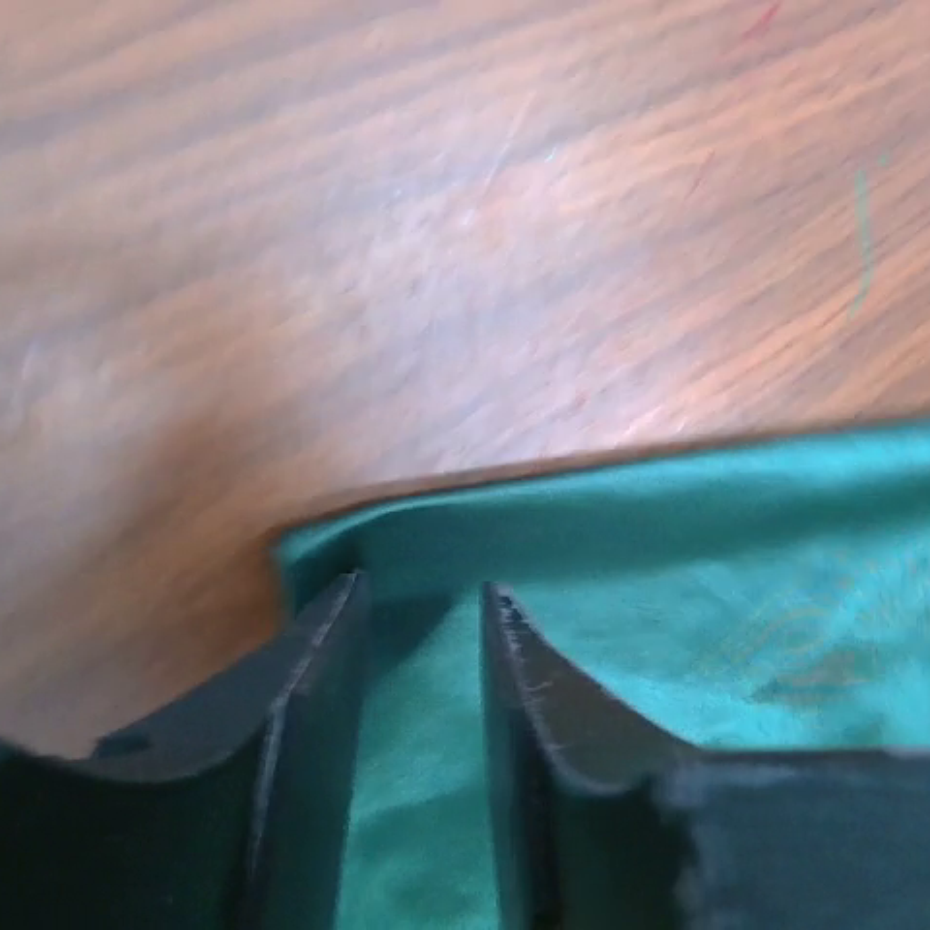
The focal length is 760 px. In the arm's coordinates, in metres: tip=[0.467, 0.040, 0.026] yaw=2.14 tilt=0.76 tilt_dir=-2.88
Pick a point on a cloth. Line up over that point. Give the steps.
Cloth: pixel (859, 589)
Going straight down, the gripper lands at: (410, 581)
Offset right in the picture ~ 0.121 m
Offset up in the picture ~ -0.012 m
Picture right, in the arm's axes = (cos(yaw), sin(yaw)) = (cos(2.14), sin(2.14)) = (-0.539, 0.842)
Picture up, in the arm's axes = (-sin(yaw), cos(yaw)) = (-0.842, -0.539)
Move = offset right * picture right + offset up * picture up = 0.121 * (-0.539, 0.842) + (-0.012) * (-0.842, -0.539) = (-0.055, 0.108) m
Target = tip + move = (0.467, 0.040) + (-0.055, 0.108) = (0.412, 0.148) m
Length of the move = sqrt((-0.055)**2 + 0.108**2) = 0.121 m
Lined up before the move (within 0.02 m)? 0.121 >= 0.02, so no
